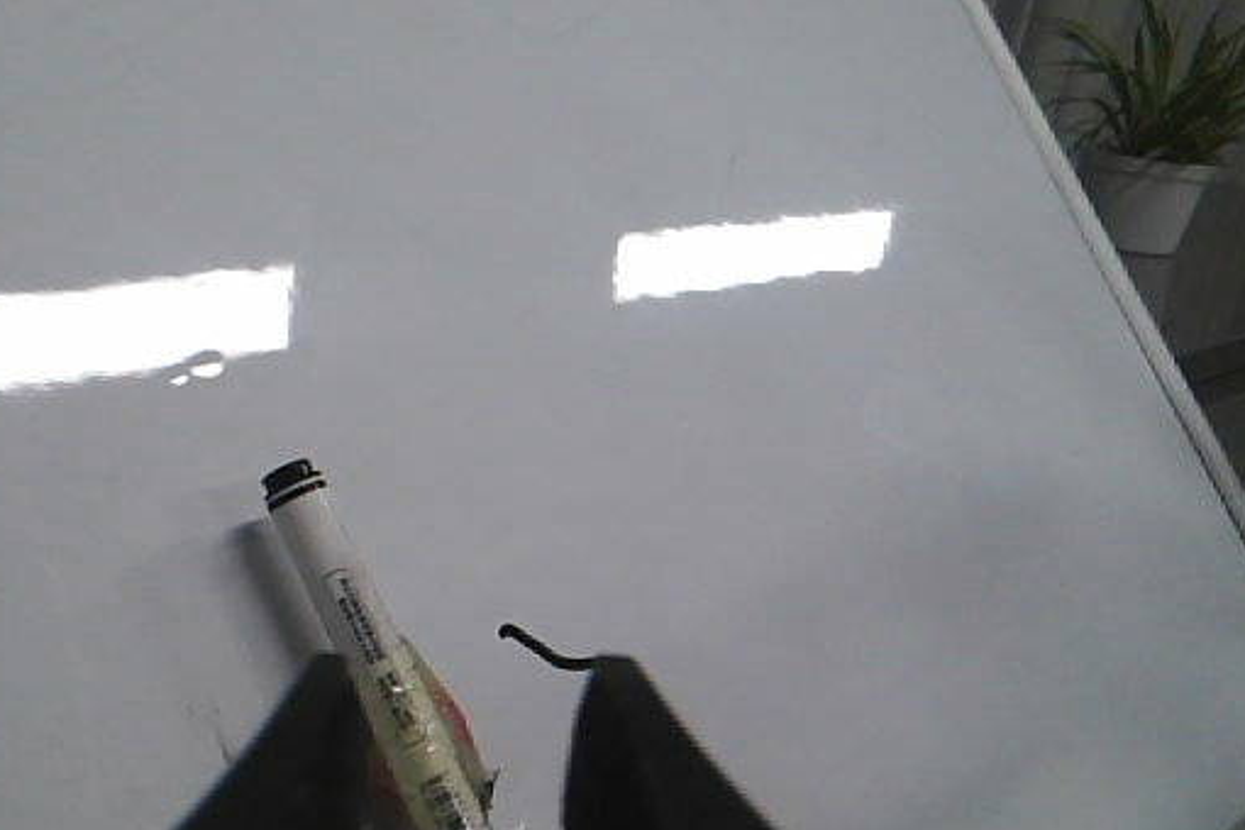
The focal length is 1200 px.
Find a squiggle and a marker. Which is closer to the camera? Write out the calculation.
Squiggle: pixel (535, 643), depth: about 32.9 cm
Marker: pixel (386, 689), depth: about 27.8 cm
Depths: 27.8 < 32.9
Closer: marker
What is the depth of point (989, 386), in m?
0.502
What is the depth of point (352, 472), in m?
0.318
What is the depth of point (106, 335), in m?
0.295
